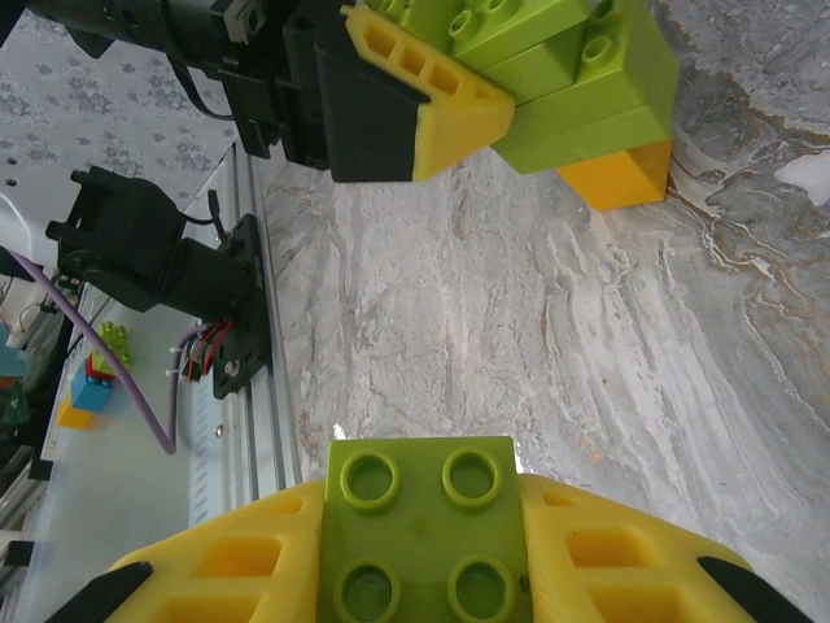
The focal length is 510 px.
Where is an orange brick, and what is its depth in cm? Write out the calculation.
Position in the image: (620, 175)
Opposite edges: (579, 191), (668, 169)
Span in the image = √((668 - 579)² + (191 - 169)²) = 92 px
True span ≈ 3.7 cm
Distance = focal length × true span / span in the image = 510 × 3.7 / 92 = 20.5 cm
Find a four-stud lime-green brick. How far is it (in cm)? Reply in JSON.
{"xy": [422, 519], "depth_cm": 7.6}
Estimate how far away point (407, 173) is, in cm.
17.8
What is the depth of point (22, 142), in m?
0.607
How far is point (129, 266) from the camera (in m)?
0.371
